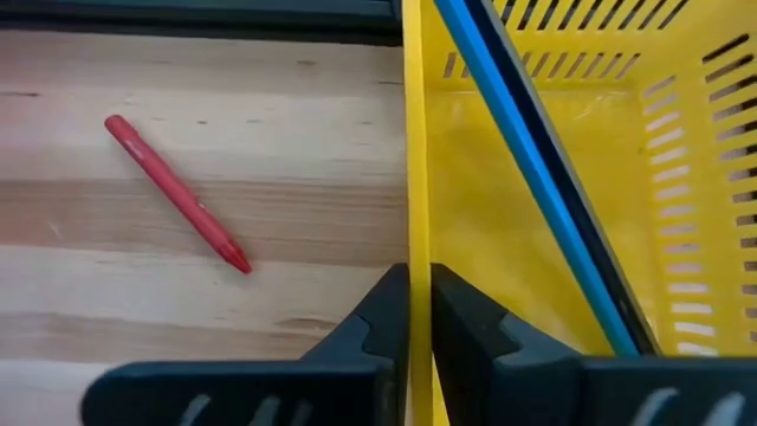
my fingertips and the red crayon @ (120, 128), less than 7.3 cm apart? no
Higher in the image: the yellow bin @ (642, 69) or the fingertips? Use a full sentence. The yellow bin @ (642, 69) is higher in the image.
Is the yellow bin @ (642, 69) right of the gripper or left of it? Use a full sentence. Relative to the gripper, the yellow bin is on the right.
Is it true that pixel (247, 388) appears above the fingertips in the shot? No.
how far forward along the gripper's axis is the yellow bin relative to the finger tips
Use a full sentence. Projected onto the approach axis, the distance from the fingertips to the yellow bin comes to 6.3 cm.
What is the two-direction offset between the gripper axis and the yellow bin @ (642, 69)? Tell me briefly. Go 9.0 cm to the right and 5.7 cm up.
